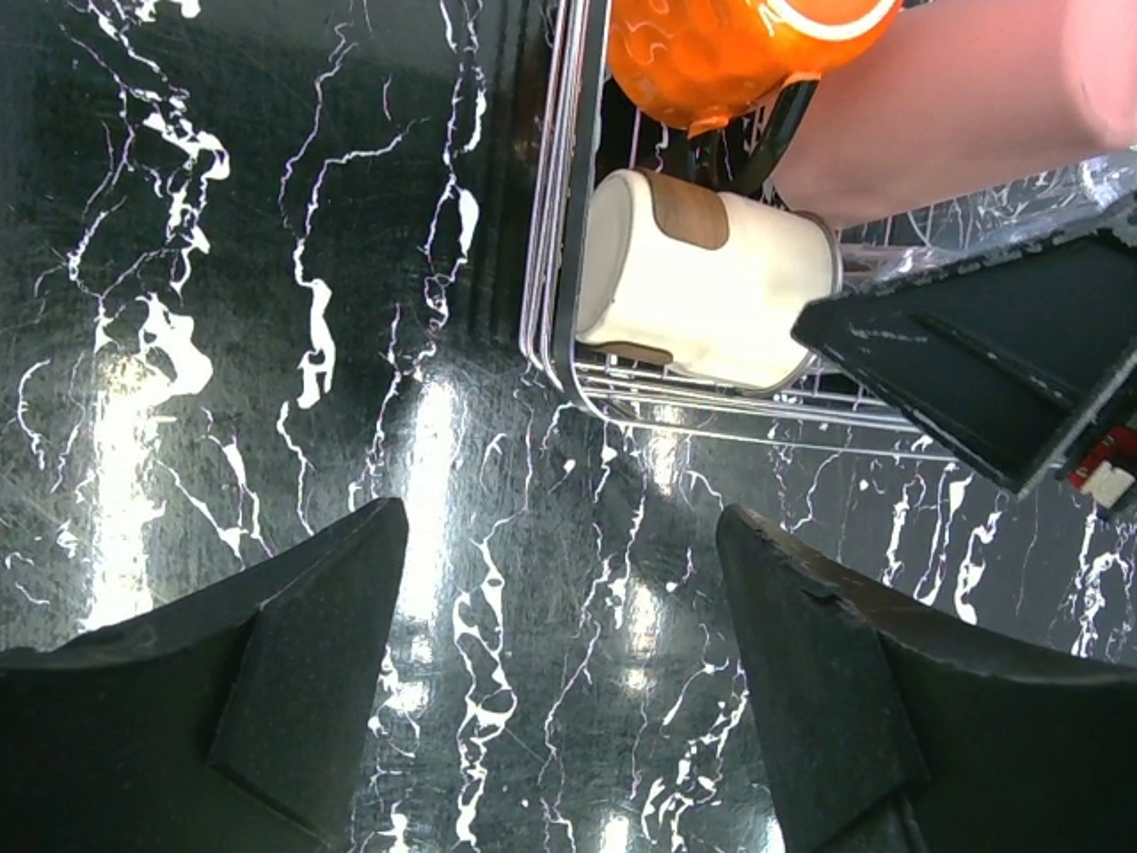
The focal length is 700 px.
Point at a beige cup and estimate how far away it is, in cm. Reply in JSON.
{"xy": [700, 279], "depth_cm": 23.9}
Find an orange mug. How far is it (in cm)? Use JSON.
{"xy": [697, 63], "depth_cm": 24.6}
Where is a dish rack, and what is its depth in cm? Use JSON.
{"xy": [826, 413], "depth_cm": 38.4}
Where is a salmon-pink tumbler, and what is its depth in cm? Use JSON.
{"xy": [981, 93], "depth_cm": 22.9}
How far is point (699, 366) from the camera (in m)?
0.264
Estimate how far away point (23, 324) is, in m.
0.246
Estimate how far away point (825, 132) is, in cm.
28.4
